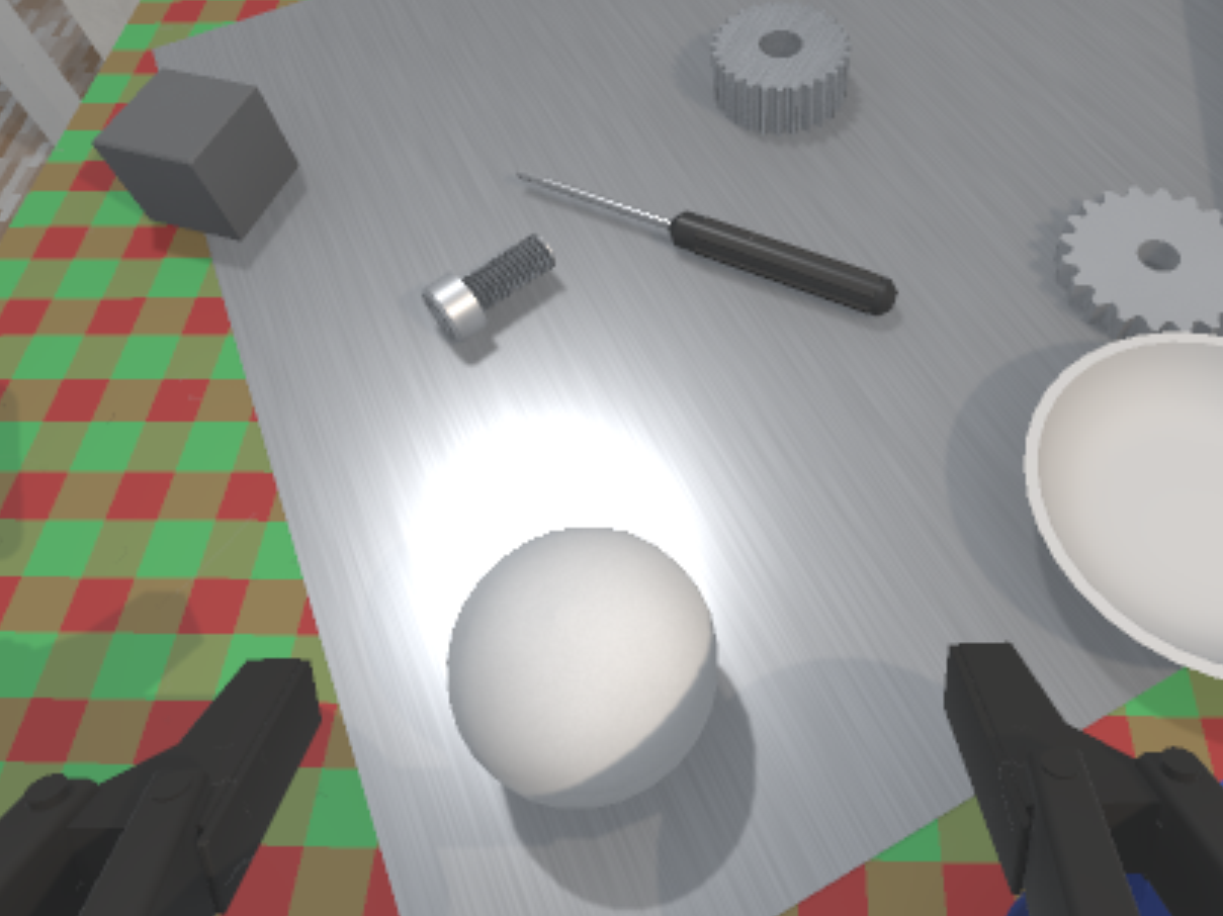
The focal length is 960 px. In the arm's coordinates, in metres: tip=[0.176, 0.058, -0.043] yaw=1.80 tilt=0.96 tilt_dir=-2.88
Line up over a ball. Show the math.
Ball: pixel (584, 668)
Spot straight below the gripper: (651, 732)
Gap right in the image ≈ -0.011 m
Gap up in the image ≈ 0.009 m
Image right, in the arm's axes = (cos(yaw), sin(yaw)) = (cos(1.80), sin(1.80)) = (-0.227, 0.974)
Image up, in the arm's axes = (-sin(yaw), cos(yaw)) = (-0.974, -0.227)
Move = gap right · image right + gap up · image up = -0.011 · (-0.227, 0.974) + 0.009 · (-0.974, -0.227) = (-0.006, -0.013) m
New position = tip + move = (0.176, 0.058) + (-0.006, -0.013) = (0.170, 0.045) m
Distance to move = √((-0.006)² + (-0.013)²) = 0.014 m
Already lined up (within 0.02 m)? 0.014 < 0.02, so yes
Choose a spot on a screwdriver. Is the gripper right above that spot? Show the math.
Screwdriver: pixel (754, 253)
Spot straight below the gripper: (651, 732)
Gap right in the image ≈ 0.025 m
Gap up in the image ≈ 0.138 m
Image right, in the arm's axes = (cos(yaw), sin(yaw)) = (cos(1.80), sin(1.80)) = (-0.227, 0.974)
Image up, in the arm's axes = (-sin(yaw), cos(yaw)) = (-0.974, -0.227)
Move = gap right · image right + gap up · image up = 0.025 · (-0.227, 0.974) + 0.138 · (-0.974, -0.227) = (-0.140, -0.007) m
New position = tip + move = (0.176, 0.058) + (-0.140, -0.007) = (0.036, 0.051) m
Distance to move = √((-0.140)² + (-0.007)²) = 0.140 m
Lined up (within 0.02 m)? 0.140 ≥ 0.02, so no
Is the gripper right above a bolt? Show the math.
Bolt: pixel (484, 286)
Spot straight below the gripper: (651, 732)
Gap right in the image ≈ -0.051 m
Gap up in the image ≈ 0.129 m
Image right, in the arm's axes = (cos(yaw), sin(yaw)) = (cos(1.80), sin(1.80)) = (-0.227, 0.974)
Image up, in the arm's axes = (-sin(yaw), cos(yaw)) = (-0.974, -0.227)
Move = gap right · image right + gap up · image up = -0.051 · (-0.227, 0.974) + 0.129 · (-0.974, -0.227) = (-0.114, -0.079) m
New position = tip + move = (0.176, 0.058) + (-0.114, -0.079) = (0.062, -0.021) m
Distance to move = √((-0.114)² + (-0.079)²) = 0.139 m
Lined up (within 0.02 m)? 0.139 ≥ 0.02, so no
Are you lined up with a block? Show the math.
Block: pixel (198, 153)
Spot straight below the gripper: (651, 732)
Gap right in the image ≈ -0.134 m
Gap up in the image ≈ 0.166 m
Image right, in the arm's axes = (cos(yaw), sin(yaw)) = (cos(1.80), sin(1.80)) = (-0.227, 0.974)
Image up, in the arm's axes = (-sin(yaw), cos(yaw)) = (-0.974, -0.227)
Move = gap right · image right + gap up · image up = -0.134 · (-0.227, 0.974) + 0.166 · (-0.974, -0.227) = (-0.131, -0.168) m
New position = tip + move = (0.176, 0.058) + (-0.131, -0.168) = (0.045, -0.110) m
Distance to move = √((-0.131)² + (-0.168)²) = 0.213 m
Lined up (within 0.02 m)? 0.213 ≥ 0.02, so no
